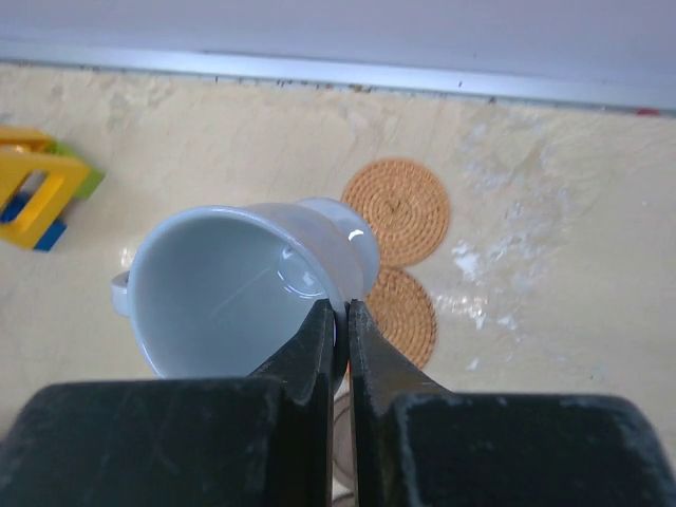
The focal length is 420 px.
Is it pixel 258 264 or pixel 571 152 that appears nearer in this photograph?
pixel 258 264

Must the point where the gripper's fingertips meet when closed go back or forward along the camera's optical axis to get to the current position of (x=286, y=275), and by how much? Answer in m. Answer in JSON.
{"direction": "forward", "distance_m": 0.048}

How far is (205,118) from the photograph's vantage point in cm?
40.6

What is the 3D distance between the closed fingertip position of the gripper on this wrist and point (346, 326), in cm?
2.0

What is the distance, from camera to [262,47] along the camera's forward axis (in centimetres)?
40.5

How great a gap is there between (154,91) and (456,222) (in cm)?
32.4

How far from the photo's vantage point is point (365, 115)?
0.393 meters

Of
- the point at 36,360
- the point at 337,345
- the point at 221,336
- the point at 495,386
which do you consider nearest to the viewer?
the point at 495,386

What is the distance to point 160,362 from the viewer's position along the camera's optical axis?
0.516 feet

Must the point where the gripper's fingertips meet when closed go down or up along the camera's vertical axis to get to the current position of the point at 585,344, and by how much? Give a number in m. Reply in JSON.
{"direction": "down", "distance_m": 0.056}

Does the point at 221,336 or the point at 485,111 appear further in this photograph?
the point at 485,111

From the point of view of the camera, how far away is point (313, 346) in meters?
0.099

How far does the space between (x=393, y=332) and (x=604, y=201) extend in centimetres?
22.3

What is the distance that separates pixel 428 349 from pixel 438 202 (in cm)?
13.2

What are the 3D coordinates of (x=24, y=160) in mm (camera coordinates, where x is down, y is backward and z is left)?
(-80, -329, 257)

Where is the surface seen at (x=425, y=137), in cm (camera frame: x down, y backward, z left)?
(-11.4, -38.7, -7.3)

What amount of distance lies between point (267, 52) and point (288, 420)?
43.7 cm

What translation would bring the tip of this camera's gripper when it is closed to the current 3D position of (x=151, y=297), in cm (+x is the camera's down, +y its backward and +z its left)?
(-0.4, -0.6, 7.2)

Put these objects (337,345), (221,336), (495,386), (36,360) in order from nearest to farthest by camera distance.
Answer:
(495,386)
(337,345)
(221,336)
(36,360)

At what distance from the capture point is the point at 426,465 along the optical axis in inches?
1.19

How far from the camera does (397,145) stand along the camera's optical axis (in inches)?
15.28

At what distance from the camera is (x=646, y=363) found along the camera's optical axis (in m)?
0.355

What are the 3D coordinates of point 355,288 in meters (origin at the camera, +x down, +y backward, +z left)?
(0.011, -0.158, -0.003)

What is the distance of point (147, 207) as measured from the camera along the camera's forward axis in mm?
404

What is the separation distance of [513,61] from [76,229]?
0.448 metres

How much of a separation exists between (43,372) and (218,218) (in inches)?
15.13

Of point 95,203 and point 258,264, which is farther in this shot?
point 95,203
